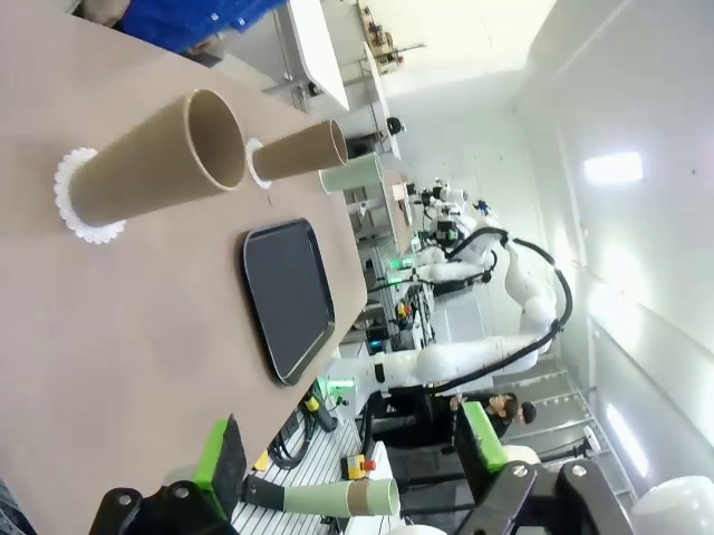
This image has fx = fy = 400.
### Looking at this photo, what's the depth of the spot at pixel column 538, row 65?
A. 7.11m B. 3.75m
B

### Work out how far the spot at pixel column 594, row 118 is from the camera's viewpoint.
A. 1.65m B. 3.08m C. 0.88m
B

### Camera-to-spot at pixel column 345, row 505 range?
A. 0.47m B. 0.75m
B

